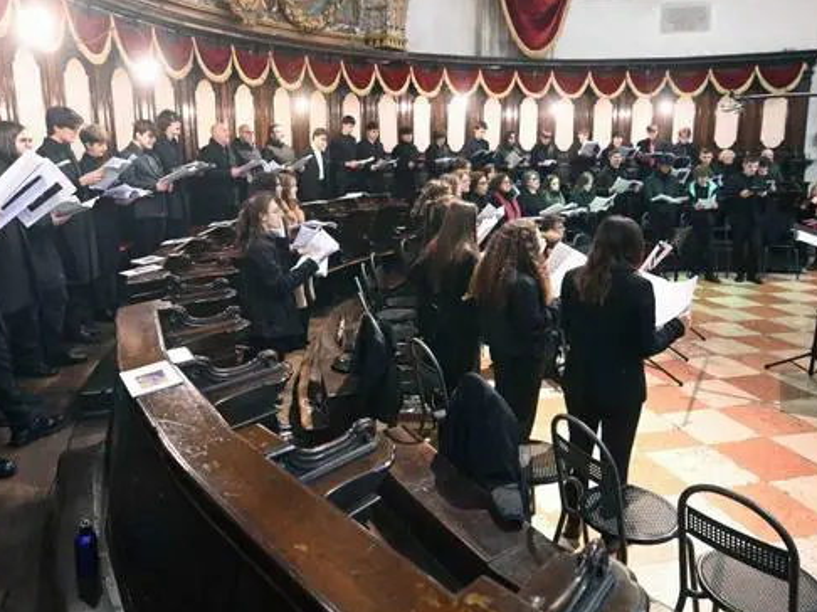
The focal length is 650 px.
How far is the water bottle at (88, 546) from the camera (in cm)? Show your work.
Endpoints: (85, 521), (88, 576)
True size ~ 15.6 cm
Apparent size = sqrt((88 - 85)**2 + (576 - 521)**2) = 55 px
Depth = focal length * true size / apparent size = 650 * 15.6 / 55 = 184.4 cm
